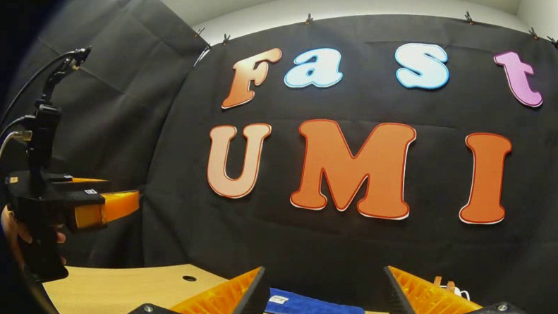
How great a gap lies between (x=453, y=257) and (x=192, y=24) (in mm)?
2191

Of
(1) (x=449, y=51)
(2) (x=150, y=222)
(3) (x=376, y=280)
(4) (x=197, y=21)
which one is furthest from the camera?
(4) (x=197, y=21)

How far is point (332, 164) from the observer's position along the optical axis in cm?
59.7

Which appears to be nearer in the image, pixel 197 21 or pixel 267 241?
pixel 267 241

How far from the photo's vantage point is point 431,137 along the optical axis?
0.495 metres

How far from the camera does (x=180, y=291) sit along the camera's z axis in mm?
528

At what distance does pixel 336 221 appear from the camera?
0.557 metres

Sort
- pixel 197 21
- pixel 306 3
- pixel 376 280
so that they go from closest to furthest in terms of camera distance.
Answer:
1. pixel 376 280
2. pixel 306 3
3. pixel 197 21

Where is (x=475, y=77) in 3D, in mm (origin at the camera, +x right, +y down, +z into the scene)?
(610, -320, 479)

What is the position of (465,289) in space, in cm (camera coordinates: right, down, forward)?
(46.7, 39.7, 33.7)

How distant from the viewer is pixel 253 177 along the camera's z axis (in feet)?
2.331

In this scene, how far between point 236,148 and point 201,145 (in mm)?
198

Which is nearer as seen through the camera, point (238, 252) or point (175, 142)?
point (238, 252)

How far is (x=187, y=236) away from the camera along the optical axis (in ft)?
2.605

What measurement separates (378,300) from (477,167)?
1.635 ft

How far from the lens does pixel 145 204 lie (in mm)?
880

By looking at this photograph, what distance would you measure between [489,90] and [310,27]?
0.828m

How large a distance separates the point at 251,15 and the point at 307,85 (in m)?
1.064

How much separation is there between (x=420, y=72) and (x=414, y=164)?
1.195 feet

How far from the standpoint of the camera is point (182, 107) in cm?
102.2

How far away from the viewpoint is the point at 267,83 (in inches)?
33.66

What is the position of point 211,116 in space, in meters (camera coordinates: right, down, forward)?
(-0.291, -0.195, 0.928)

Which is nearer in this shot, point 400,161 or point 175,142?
point 400,161
